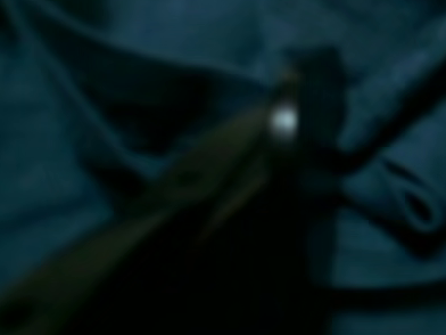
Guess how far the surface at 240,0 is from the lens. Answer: 12.6 centimeters.
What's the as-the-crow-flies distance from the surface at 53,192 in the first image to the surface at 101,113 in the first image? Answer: 1.7 centimeters.
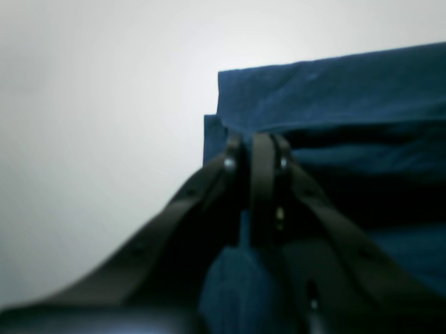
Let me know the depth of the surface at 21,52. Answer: 29.3 centimeters.
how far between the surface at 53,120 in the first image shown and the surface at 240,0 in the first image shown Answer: 4.1 centimeters.
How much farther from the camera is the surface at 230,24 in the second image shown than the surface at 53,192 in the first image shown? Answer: 9.5 centimeters.
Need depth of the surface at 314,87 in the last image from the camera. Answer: 17.4 centimeters.
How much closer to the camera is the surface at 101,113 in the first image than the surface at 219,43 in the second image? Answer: 9.6 centimeters.
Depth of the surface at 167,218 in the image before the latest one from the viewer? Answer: 7.9 centimeters.
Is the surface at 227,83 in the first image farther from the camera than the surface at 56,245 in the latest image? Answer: Nope.
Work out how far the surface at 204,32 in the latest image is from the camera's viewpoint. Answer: 22.9 centimeters.
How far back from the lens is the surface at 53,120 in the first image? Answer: 13.0 centimeters.
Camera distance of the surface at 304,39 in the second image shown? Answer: 19.8 centimeters.
